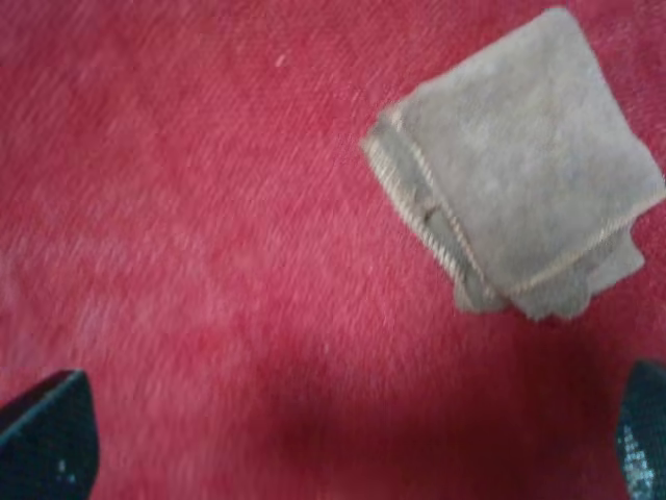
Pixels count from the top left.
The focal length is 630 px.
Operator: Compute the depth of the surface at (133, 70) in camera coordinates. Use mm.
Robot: About 248 millimeters.
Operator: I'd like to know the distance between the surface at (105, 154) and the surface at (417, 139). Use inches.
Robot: approx 4.7 inches
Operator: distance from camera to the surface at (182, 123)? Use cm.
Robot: I'd say 25.2 centimeters.
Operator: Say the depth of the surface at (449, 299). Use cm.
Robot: It's 27.0 centimeters away.
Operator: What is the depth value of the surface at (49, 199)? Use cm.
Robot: 24.2 centimeters or so.
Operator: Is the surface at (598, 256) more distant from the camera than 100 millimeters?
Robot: yes
